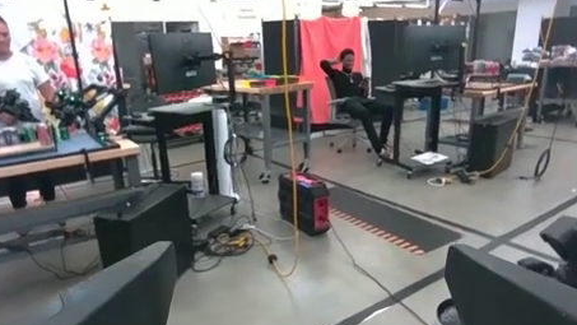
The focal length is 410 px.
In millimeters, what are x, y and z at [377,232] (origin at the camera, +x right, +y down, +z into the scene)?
(676, 536, 3146)

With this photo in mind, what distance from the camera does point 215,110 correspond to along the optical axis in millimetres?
3343

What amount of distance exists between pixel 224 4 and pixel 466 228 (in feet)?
13.515

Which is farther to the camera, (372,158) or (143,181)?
(372,158)

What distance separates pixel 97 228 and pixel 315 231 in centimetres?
154.5

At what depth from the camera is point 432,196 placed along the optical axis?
12.424ft

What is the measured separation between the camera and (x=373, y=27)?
5553mm

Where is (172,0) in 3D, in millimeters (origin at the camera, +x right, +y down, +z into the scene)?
(-1438, -1994, 5163)

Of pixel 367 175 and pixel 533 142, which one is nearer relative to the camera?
pixel 367 175

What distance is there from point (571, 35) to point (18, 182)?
659.3 cm

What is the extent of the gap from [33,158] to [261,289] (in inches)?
60.09

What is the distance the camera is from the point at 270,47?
5.099 meters

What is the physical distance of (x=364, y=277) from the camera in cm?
255.5

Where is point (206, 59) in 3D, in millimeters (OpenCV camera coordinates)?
(-636, -797, 3232)

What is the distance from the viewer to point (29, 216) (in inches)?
91.59

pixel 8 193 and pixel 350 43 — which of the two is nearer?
pixel 8 193

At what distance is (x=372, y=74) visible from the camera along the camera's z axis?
567.1 cm

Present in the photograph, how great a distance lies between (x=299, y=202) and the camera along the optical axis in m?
3.158

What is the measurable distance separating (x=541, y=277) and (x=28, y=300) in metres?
2.902

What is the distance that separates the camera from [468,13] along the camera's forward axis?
18.132 ft

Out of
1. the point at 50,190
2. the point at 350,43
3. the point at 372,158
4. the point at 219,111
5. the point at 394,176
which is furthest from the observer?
the point at 350,43

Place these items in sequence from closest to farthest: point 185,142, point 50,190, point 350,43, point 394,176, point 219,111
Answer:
point 50,190 < point 219,111 < point 394,176 < point 185,142 < point 350,43

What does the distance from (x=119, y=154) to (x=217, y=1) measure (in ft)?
11.799
